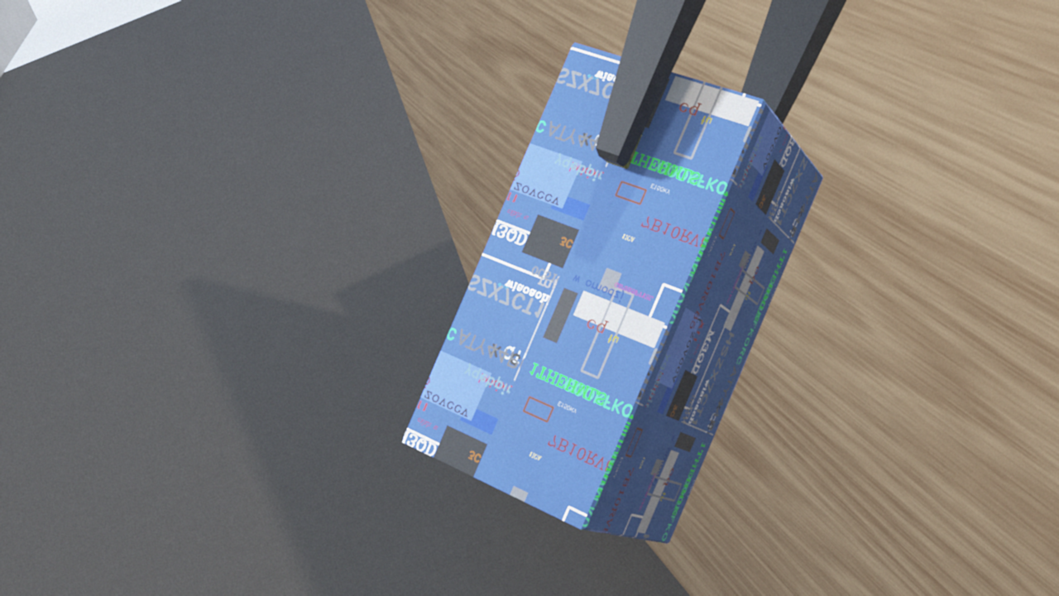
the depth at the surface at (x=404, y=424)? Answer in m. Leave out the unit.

2.28

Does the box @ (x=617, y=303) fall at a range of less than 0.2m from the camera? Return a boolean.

False

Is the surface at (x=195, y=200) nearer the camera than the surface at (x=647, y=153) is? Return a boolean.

False

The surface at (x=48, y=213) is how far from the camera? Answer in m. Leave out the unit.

3.53

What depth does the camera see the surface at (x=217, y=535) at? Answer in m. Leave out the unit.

2.17

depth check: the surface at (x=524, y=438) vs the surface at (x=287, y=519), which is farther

surface at (x=287, y=519)

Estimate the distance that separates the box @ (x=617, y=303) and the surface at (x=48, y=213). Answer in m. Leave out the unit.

3.39

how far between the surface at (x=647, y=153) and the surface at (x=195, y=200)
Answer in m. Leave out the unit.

3.06

